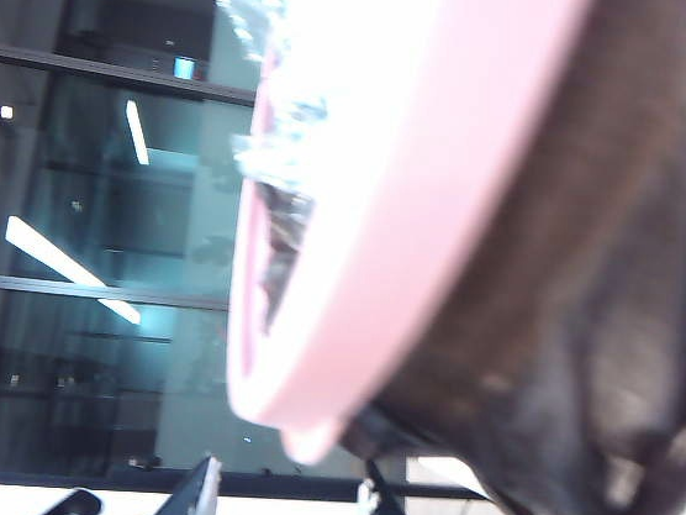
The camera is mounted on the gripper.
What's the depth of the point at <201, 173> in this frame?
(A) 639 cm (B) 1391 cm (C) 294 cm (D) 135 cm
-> C
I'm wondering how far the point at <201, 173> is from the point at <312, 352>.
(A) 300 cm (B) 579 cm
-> A
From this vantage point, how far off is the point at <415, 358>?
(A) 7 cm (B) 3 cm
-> A
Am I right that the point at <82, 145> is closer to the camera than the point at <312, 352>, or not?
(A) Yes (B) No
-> B
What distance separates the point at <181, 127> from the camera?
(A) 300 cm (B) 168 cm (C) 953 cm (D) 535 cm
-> A
